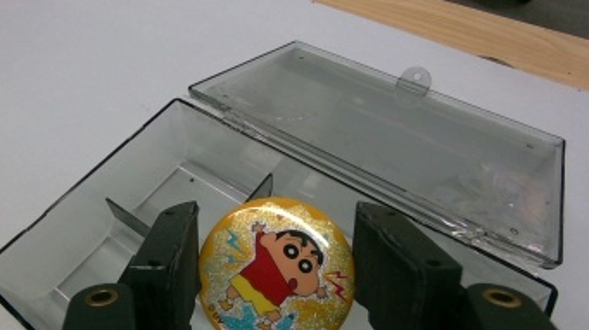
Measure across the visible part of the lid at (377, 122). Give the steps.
Physical size: about 18.5 cm
Opposite edges: (254, 60), (561, 216)
Apparent size = sqrt((561 - 254)^2 + (216 - 60)^2) = 344 px
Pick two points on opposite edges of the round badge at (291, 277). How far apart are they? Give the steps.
Physical size: about 3.6 cm
Opposite edges: (201, 277), (353, 277)
Apparent size = 353 - 201 = 152 px
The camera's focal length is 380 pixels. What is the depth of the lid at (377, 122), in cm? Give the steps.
Distance from the camera = focal length * physical size / apparent size = 380 * 18.5 / 344 = 20.4 cm
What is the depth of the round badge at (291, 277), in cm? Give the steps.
Distance from the camera = focal length * physical size / apparent size = 380 * 3.6 / 152 = 9.0 cm
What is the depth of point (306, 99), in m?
0.24
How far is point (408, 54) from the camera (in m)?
0.27
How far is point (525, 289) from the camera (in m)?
0.14
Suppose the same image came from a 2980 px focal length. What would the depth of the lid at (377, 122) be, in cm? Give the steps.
Distance from the camera = focal length * physical size / apparent size = 2980 * 18.5 / 344 = 160.3 cm
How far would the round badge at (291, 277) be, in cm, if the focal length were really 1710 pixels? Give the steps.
Distance from the camera = focal length * physical size / apparent size = 1710 * 3.6 / 152 = 40.5 cm
